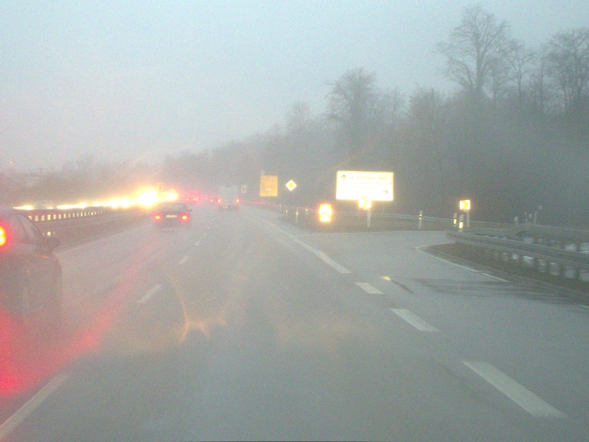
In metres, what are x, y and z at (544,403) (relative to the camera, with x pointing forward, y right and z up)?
(9.69, 1.92, -1.39)

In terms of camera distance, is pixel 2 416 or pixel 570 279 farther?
pixel 570 279

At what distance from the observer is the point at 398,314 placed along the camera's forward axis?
66.7 meters

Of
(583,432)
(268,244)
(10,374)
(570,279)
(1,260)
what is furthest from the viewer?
(268,244)

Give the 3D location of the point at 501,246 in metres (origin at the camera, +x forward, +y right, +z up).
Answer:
(71.56, 11.70, -1.42)

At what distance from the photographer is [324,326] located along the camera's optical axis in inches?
2640

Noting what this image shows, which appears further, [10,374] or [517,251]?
[517,251]

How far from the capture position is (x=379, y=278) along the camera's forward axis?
67042mm

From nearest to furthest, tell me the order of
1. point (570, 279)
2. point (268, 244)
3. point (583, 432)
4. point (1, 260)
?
1. point (583, 432)
2. point (1, 260)
3. point (570, 279)
4. point (268, 244)

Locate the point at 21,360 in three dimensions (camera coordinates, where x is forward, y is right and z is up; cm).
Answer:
(1252, -272, -137)

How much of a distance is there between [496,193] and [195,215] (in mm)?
21468

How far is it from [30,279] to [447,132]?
55.1 metres

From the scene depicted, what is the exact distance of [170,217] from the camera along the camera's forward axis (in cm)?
5742

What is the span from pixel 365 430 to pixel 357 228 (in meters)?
52.0

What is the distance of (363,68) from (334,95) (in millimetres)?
2101

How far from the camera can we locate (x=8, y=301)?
1265 centimetres

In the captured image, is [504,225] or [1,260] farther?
[504,225]

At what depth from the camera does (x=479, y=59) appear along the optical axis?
66039mm

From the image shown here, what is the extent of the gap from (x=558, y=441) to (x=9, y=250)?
258 inches

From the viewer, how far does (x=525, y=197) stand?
71.3 m

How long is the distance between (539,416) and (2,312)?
19.5ft

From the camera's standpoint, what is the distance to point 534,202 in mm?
71323

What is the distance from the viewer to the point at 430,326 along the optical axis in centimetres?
6652
